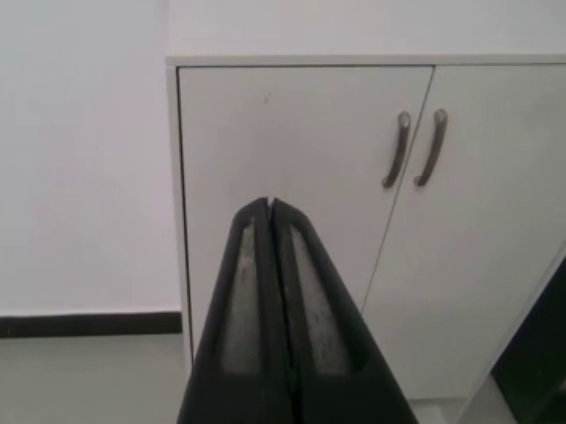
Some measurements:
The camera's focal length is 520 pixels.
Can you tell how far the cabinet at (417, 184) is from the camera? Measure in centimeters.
65.5 cm
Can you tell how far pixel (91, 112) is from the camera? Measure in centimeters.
85.1 cm
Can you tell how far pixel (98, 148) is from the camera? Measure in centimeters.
89.6 cm
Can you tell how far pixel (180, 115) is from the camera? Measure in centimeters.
52.4 cm
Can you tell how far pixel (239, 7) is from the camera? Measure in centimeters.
61.3 cm
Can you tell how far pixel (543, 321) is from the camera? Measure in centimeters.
108.2 cm
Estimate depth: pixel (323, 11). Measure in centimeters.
61.3 cm
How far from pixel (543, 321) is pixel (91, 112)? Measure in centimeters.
95.5 cm
